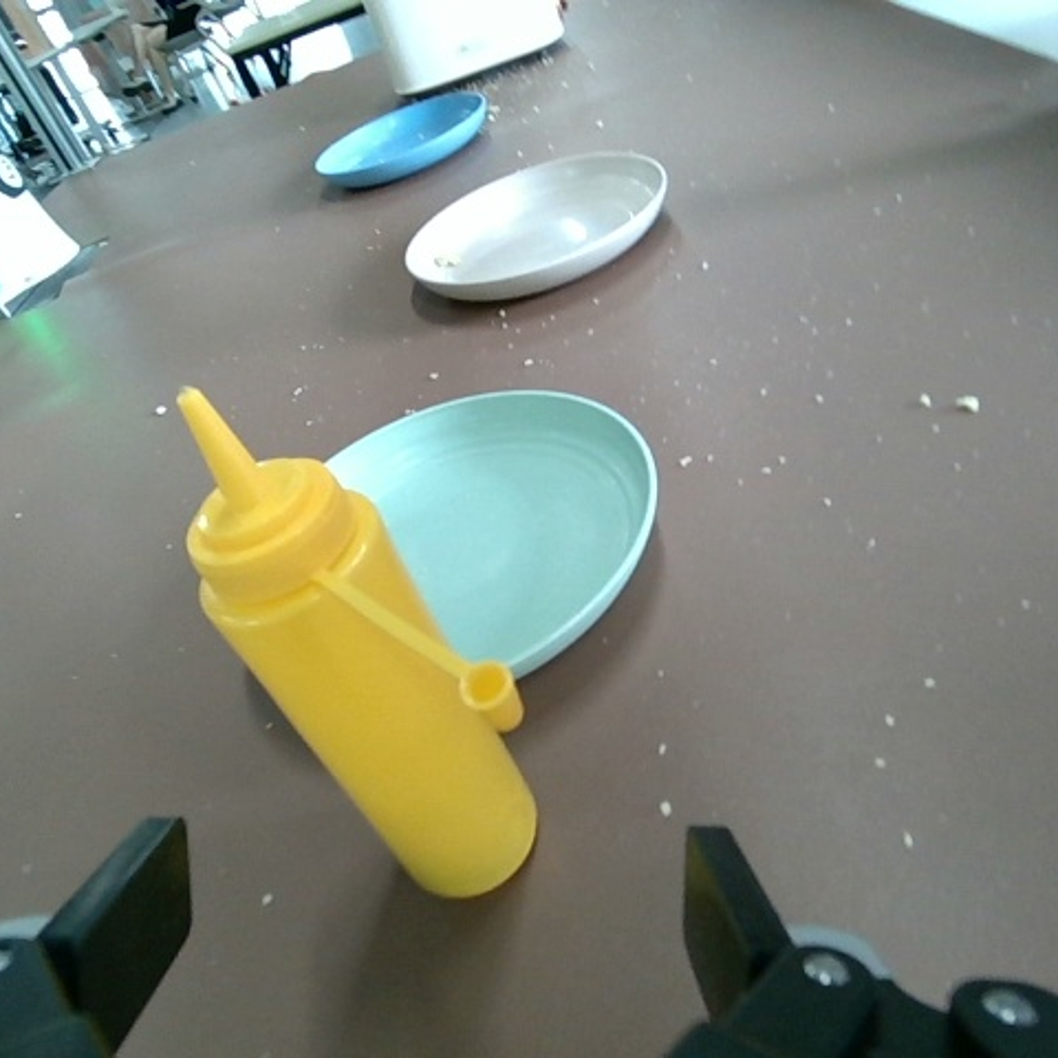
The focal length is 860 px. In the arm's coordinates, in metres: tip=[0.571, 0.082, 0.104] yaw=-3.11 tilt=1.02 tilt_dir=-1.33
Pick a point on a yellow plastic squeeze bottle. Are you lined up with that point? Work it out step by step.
Yellow plastic squeeze bottle: pixel (311, 596)
Going straight down, the gripper lands at: (589, 1041)
Error right in the picture ≈ -0.023 m
Error up in the picture ≈ 0.049 m
Picture right, in the arm's axes = (cos(yaw), sin(yaw)) = (cos(-3.11), sin(-3.11)) = (-1.000, -0.032)
Picture up, in the arm's axes = (-sin(yaw), cos(yaw)) = (0.032, -1.000)
Move = error right · picture right + error up · picture up = -0.023 · (-1.000, -0.032) + 0.049 · (0.032, -1.000) = (0.025, -0.048) m
Target = tip + move = (0.571, 0.082) + (0.025, -0.048) = (0.596, 0.034) m
Length of the move = √(0.025² + (-0.048)²) = 0.054 m
Lined up (within 0.02 m)? 0.054 ≥ 0.02, so no
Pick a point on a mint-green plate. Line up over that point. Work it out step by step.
Mint-green plate: pixel (519, 497)
Going straight down, the gripper lands at: (589, 1041)
Error right in the picture ≈ -0.011 m
Error up in the picture ≈ 0.239 m
Picture right, in the arm's axes = (cos(yaw), sin(yaw)) = (cos(-3.11), sin(-3.11)) = (-1.000, -0.032)
Picture up, in the arm's axes = (-sin(yaw), cos(yaw)) = (0.032, -1.000)
Move = error right · picture right + error up · picture up = -0.011 · (-1.000, -0.032) + 0.239 · (0.032, -1.000) = (0.019, -0.239) m
Target = tip + move = (0.571, 0.082) + (0.019, -0.239) = (0.590, -0.157) m
Length of the move = √(0.019² + (-0.239)²) = 0.240 m
Lined up already (within 0.02 m)? 0.240 ≥ 0.02, so no
